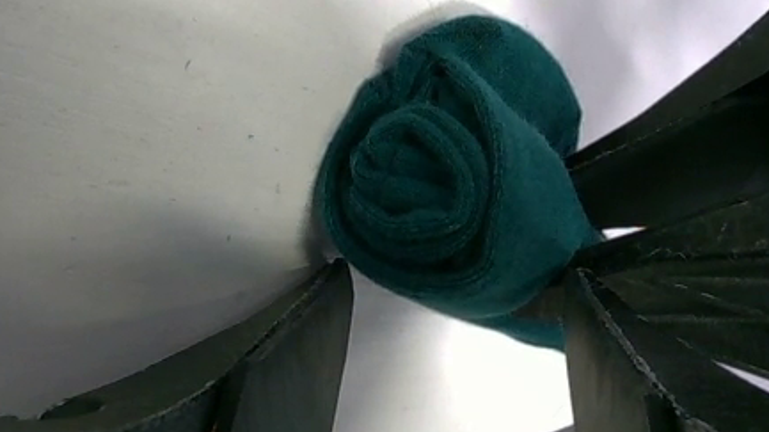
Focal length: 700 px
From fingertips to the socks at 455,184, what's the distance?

3.3 cm

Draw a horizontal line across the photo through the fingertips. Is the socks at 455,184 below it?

no

